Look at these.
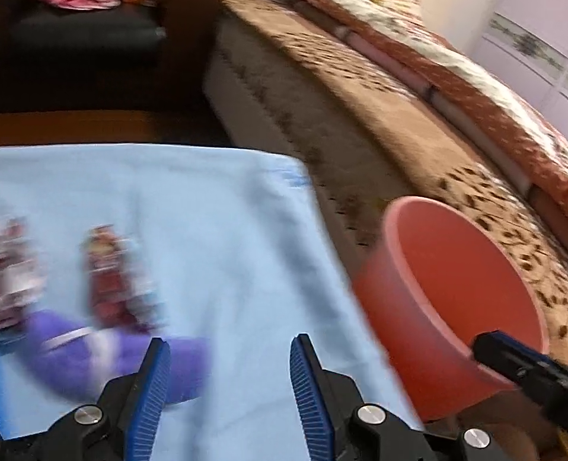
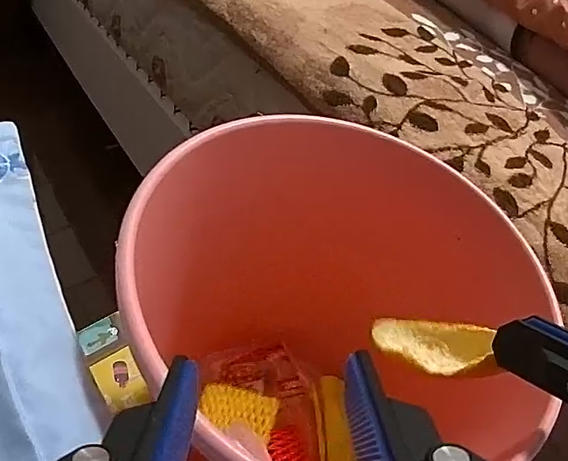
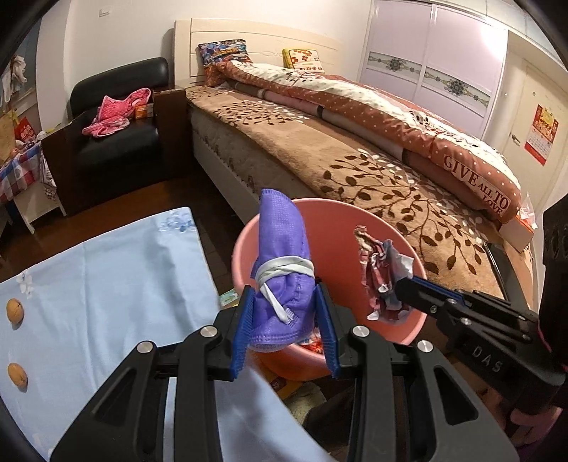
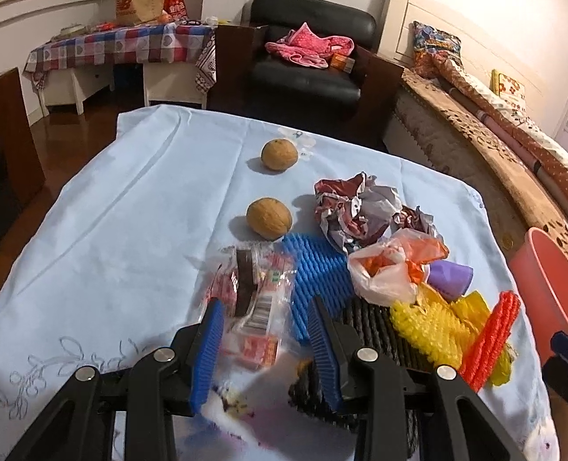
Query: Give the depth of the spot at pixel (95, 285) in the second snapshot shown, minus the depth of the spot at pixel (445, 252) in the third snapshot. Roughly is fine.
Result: 0.49 metres
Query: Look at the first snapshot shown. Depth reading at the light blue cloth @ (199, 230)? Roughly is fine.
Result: 0.27 metres
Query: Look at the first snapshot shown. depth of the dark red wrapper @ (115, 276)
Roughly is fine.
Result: 0.19 metres
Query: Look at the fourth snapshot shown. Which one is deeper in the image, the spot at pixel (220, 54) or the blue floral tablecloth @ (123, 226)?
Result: the spot at pixel (220, 54)
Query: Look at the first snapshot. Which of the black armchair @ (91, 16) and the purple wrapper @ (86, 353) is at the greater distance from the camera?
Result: the black armchair
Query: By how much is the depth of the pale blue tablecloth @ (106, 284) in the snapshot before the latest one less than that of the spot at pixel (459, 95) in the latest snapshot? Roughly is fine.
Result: 0.83 metres
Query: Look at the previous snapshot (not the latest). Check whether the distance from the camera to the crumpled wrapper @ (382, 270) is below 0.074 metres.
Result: no
